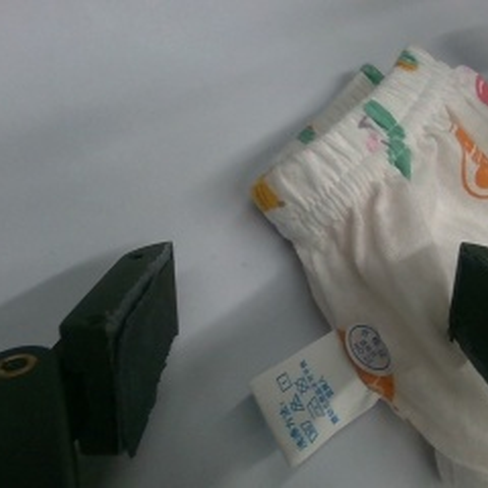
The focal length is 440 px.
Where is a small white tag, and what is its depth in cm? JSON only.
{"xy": [312, 395], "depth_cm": 10.3}
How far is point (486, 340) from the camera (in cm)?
8.2
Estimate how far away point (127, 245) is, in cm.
11.0
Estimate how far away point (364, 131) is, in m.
0.12
